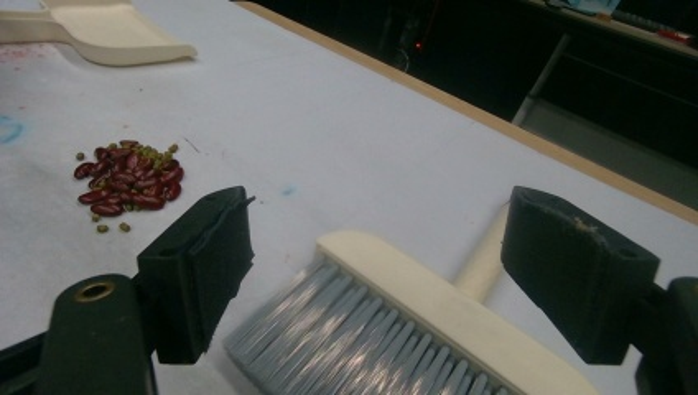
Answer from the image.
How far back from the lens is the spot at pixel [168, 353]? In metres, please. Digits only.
0.067
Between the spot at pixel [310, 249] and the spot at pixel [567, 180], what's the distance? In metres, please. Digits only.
0.289
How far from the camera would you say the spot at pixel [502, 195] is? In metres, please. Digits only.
0.315
